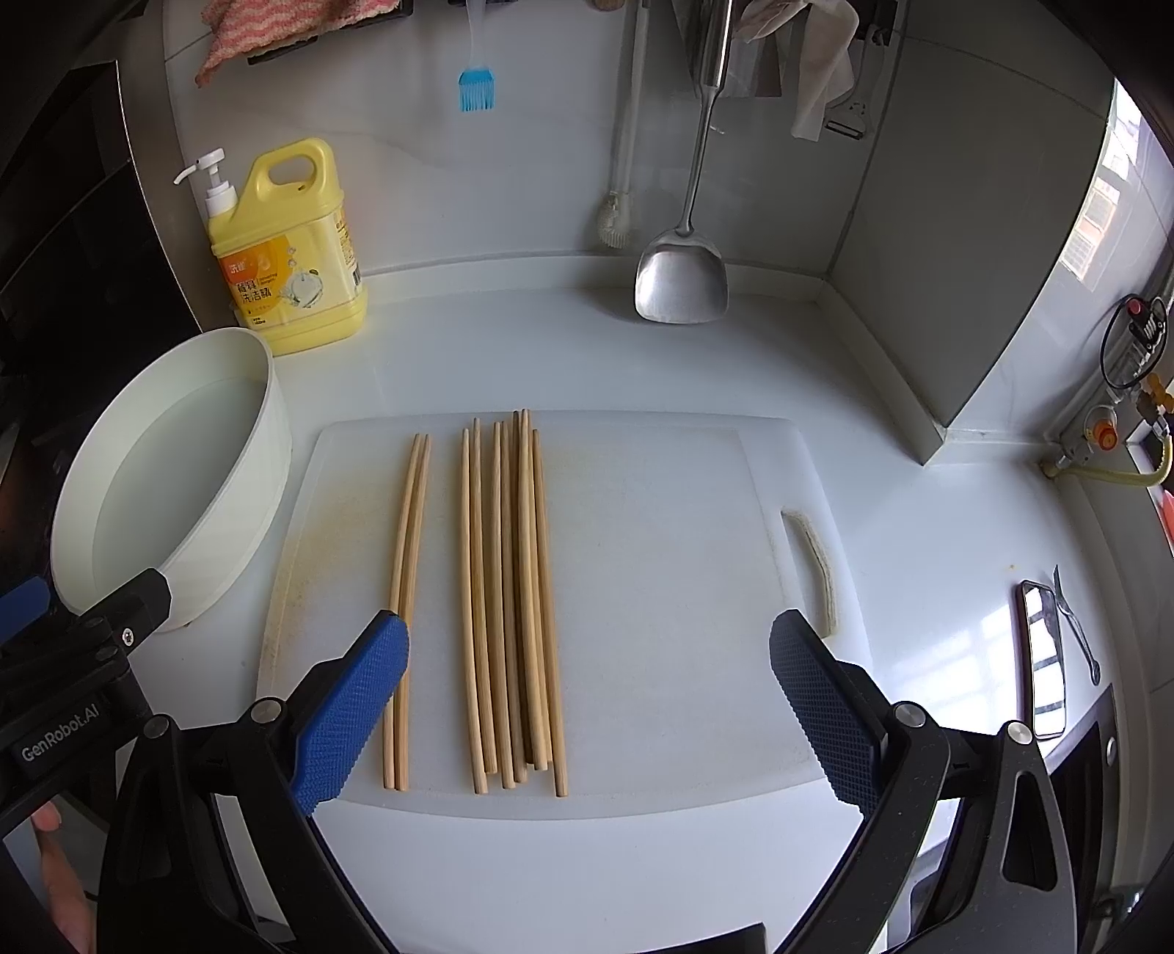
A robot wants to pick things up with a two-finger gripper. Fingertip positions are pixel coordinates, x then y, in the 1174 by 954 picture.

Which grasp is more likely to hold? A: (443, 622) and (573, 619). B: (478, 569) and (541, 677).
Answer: A

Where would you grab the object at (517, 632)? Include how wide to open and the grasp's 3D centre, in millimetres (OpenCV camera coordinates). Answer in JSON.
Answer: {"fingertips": [[445, 581], [570, 572]], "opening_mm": 76, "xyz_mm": [-49, 45, 262]}

